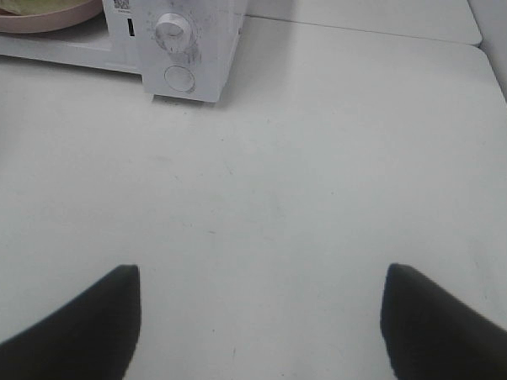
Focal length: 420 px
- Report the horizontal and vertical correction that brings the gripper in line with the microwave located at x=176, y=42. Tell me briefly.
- Just 8.3 cm left and 5.5 cm up.
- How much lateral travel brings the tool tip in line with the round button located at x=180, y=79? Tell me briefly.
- Approximately 8.9 cm left.
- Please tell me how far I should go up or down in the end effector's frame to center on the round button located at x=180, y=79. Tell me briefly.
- Estimate: 1.2 cm up.
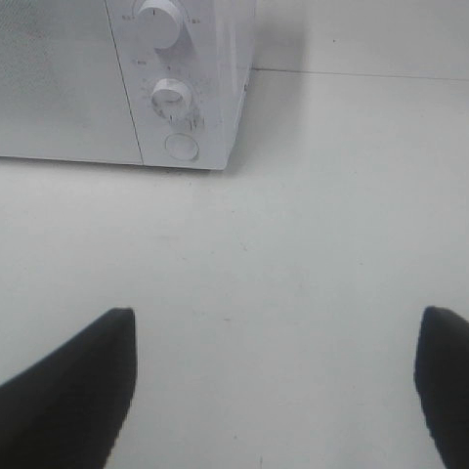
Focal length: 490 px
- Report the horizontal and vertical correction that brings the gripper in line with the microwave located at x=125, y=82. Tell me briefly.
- Just 13.7 cm left and 2.5 cm up.
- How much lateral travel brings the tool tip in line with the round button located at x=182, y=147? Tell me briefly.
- Approximately 9.3 cm left.
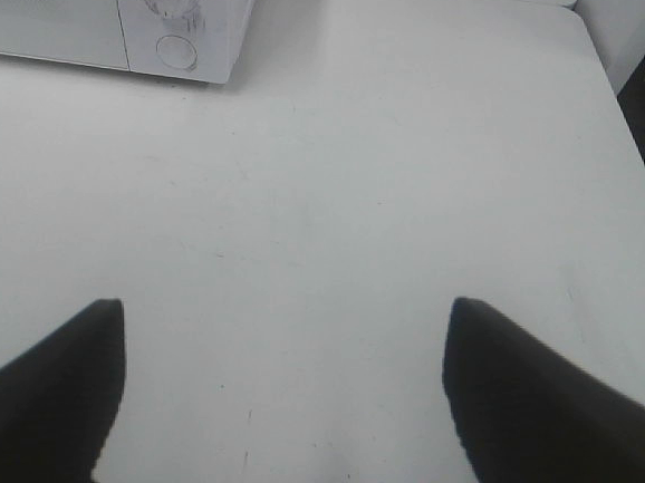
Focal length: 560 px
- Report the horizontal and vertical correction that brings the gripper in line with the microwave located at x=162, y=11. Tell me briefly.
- Just 9.2 cm left and 4.9 cm up.
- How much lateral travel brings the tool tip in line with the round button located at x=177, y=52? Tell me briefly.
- Approximately 8.9 cm left.
